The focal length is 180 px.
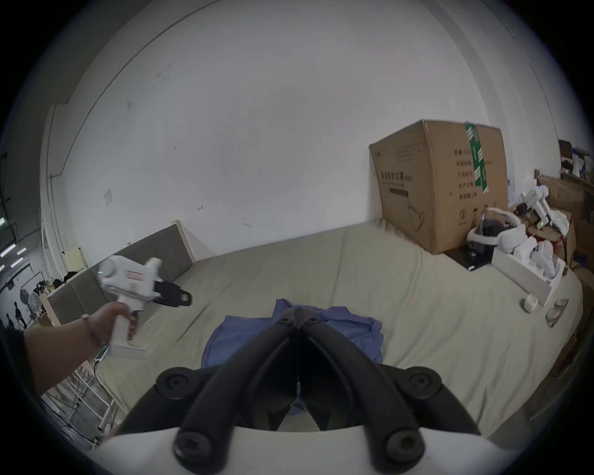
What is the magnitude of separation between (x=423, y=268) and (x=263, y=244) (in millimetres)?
1015

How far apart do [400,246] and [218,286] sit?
0.86 metres

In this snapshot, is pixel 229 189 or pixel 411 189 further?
pixel 229 189

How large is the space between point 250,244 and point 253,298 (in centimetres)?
68.6

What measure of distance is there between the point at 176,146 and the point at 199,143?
0.23 metres

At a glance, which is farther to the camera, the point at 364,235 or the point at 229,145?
the point at 229,145

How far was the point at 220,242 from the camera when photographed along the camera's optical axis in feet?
4.16

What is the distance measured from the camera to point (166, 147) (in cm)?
104.4

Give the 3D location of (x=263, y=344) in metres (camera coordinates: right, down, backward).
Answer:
(-0.015, 0.049, -0.071)

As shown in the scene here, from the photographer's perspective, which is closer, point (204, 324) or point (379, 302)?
point (379, 302)

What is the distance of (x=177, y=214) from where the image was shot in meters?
1.22

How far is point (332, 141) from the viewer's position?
987 mm

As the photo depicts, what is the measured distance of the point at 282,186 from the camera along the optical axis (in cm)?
110.4

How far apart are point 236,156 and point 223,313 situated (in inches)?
38.13

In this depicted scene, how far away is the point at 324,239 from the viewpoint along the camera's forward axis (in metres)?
1.02

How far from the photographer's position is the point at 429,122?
15.28 inches

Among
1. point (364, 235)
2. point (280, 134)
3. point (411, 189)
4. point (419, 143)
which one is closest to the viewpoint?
point (419, 143)

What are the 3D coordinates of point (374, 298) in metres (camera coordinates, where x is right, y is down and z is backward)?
(0.222, 0.172, -0.451)

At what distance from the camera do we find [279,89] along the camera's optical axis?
2.900 ft

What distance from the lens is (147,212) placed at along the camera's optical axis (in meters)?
1.24

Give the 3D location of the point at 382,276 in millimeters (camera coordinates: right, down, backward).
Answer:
(283, 129, -529)

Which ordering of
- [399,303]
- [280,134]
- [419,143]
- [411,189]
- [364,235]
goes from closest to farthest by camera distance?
[399,303] → [419,143] → [411,189] → [364,235] → [280,134]

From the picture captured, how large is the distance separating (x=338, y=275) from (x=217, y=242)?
3.319 ft
